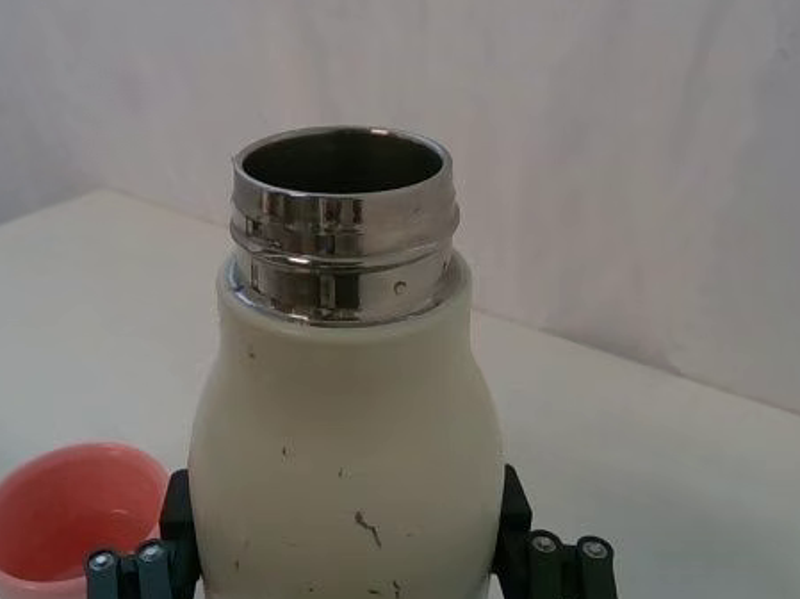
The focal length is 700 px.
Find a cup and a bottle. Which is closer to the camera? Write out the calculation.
Cup: pixel (79, 500), depth ≈ 27.7 cm
Bottle: pixel (348, 464), depth ≈ 12.4 cm
Compare the depths: 12.4 < 27.7
Closer to the camera: bottle
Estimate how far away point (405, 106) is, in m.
0.494
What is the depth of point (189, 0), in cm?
57.2
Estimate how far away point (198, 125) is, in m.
0.624
